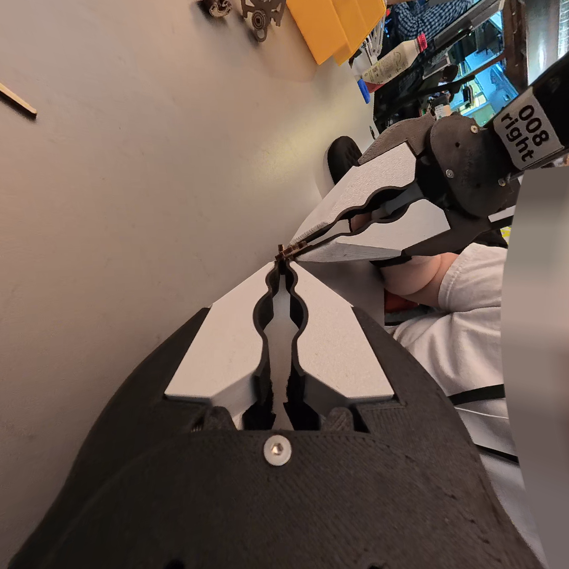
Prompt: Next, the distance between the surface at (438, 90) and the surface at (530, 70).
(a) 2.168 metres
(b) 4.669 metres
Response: (b)

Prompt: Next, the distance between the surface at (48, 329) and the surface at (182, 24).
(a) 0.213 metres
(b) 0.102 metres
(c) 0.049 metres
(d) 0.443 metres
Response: (a)

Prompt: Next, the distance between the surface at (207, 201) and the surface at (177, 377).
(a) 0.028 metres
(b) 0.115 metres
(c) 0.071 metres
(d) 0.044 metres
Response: (b)

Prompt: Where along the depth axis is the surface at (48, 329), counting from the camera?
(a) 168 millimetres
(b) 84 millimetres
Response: (b)

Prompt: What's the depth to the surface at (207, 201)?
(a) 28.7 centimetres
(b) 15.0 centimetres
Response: (b)

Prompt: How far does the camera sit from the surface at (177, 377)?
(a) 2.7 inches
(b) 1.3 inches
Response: (a)

